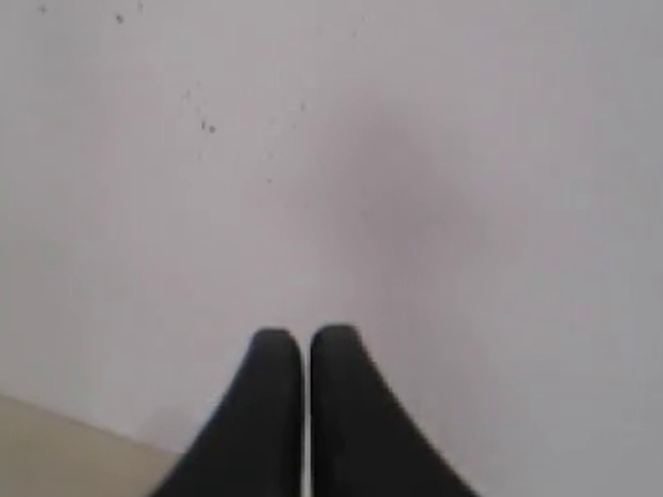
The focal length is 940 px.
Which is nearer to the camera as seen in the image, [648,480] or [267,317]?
[648,480]

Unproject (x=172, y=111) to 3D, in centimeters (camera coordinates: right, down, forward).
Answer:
(-14.2, -12.1, 82.4)

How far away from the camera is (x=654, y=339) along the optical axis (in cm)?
67.8

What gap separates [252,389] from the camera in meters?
0.10

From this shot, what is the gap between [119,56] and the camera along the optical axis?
83.7 centimetres

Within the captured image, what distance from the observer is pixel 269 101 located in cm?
77.7

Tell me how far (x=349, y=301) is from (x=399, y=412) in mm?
693

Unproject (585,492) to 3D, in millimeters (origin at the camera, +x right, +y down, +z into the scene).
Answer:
(188, 178, 730)

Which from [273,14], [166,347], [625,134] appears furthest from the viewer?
[166,347]

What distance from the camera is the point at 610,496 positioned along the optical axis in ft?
2.37

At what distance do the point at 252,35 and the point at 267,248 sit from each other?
0.600 feet

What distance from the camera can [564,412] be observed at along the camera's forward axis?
72.2cm

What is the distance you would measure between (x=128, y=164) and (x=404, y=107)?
0.924 ft

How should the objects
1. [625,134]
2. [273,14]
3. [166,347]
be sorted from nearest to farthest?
[625,134], [273,14], [166,347]

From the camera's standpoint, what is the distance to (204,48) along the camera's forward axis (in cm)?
79.4

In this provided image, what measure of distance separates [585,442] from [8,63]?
24.43 inches

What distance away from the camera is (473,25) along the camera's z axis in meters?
0.68

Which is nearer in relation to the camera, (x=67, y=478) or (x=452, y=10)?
(x=452, y=10)

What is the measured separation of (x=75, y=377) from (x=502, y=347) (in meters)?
0.44

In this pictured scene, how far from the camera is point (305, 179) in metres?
0.78

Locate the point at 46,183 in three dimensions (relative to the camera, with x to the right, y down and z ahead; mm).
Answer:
(-277, -63, 909)

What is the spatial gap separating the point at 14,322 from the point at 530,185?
1.827 feet

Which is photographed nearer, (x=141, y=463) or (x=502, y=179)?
(x=502, y=179)
